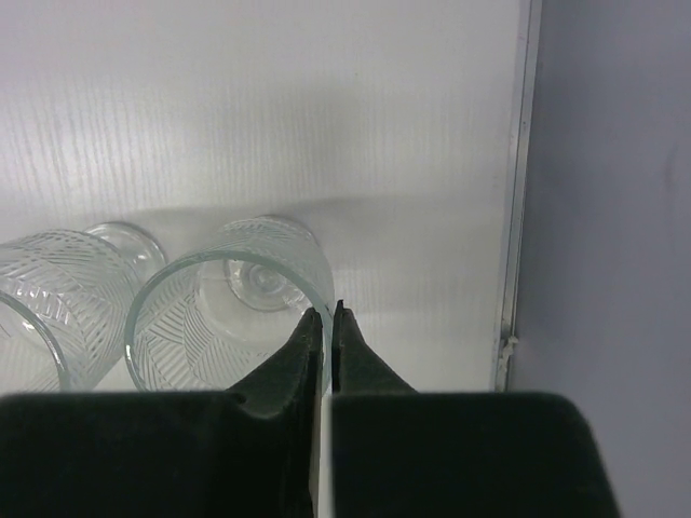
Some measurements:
**Question:** What's the camera depth reading for the spot at (x=571, y=226), in cm? Digits only.
**Answer:** 24.5

**Question:** What's the camera depth reading for the spot at (x=438, y=44), in cm? Digits only.
**Answer:** 22.0

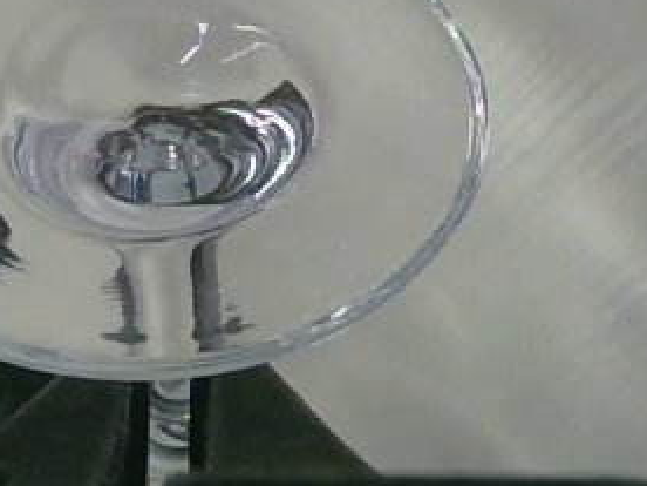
**Question:** What's the camera depth reading for the spot at (x=104, y=219), in cm? Digits only.
**Answer:** 10.5

**Question:** What's the camera depth reading for the spot at (x=547, y=146), in cm? Digits only.
**Answer:** 23.5

